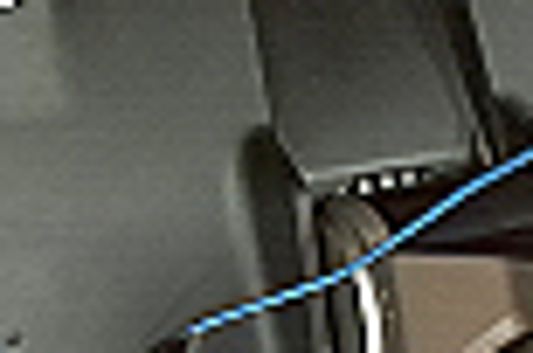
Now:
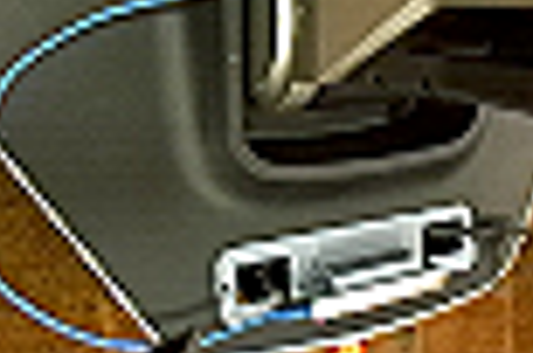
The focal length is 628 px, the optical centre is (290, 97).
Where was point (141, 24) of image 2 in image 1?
[232, 330]
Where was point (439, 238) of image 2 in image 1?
out of view
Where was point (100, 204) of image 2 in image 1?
out of view
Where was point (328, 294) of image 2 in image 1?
out of view
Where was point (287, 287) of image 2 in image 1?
out of view
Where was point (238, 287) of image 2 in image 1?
out of view
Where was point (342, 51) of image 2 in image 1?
out of view
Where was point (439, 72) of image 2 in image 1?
out of view
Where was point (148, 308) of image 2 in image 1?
out of view
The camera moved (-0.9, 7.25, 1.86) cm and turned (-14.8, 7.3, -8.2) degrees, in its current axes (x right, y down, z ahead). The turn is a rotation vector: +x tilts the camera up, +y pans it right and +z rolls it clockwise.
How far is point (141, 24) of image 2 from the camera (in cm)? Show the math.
Same point in image 1: (232, 330)
Lens distortion: small
With the camera's turn undone = (232, 330) rotated by (14.8, -7.3, 8.2) degrees = (135, 146)
Shift in y = 146 - 24 = 122 px
Pixels from centre = 146 - 97 = 49 px
Depth = (focal length * move down - pixels from centre * move ahead) / shift = (628 * 7.25 - 49 * 1.86) / 122 = (4553 - 91.14) / 122 = 4461.86 / 122 = 36.6 cm
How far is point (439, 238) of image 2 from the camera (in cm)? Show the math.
Same point in image 1: out of view, so can't triangulate
Depth by eye: about 49.5 cm
